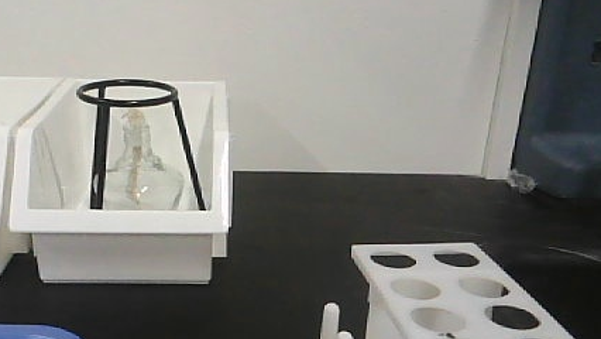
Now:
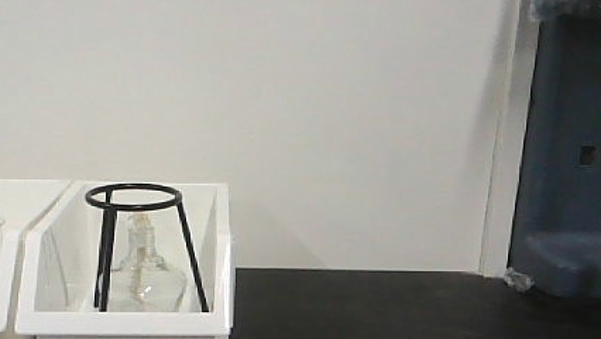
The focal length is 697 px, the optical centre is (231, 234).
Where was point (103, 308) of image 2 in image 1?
[99, 208]
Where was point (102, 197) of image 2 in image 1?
[95, 93]
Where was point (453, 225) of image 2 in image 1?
[457, 126]
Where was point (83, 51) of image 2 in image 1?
out of view
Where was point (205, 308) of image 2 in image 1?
[202, 207]
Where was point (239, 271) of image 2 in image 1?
[237, 174]
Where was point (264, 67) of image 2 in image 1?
out of view
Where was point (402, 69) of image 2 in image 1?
out of view
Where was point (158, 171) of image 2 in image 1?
[154, 69]
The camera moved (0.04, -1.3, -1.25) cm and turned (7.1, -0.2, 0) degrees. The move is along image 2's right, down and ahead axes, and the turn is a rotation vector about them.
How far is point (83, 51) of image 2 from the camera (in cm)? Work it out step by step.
Same point in image 1: out of view, so can't triangulate
Depth by eye ~ 74.1 cm
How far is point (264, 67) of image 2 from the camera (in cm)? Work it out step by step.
Same point in image 1: out of view, so can't triangulate
Depth by eye ~ 74.8 cm
